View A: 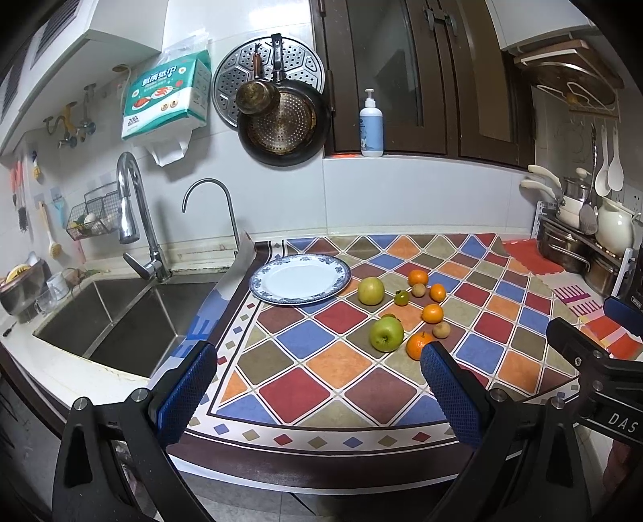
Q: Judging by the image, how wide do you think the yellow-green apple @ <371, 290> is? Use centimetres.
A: About 5.0 cm across.
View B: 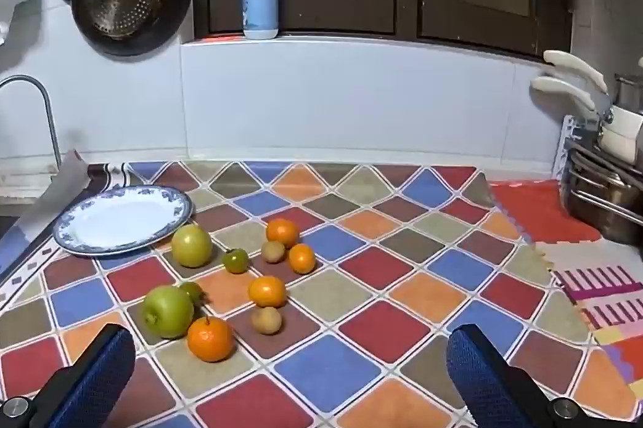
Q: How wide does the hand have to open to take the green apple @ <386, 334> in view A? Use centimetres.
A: Just about 5.3 cm.
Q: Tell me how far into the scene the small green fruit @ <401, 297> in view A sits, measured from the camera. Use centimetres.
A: Looks like 42.3 cm.
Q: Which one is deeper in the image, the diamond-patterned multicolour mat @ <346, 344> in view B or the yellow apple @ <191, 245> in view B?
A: the yellow apple
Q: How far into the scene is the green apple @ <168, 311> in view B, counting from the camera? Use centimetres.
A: It's 31.9 cm away.
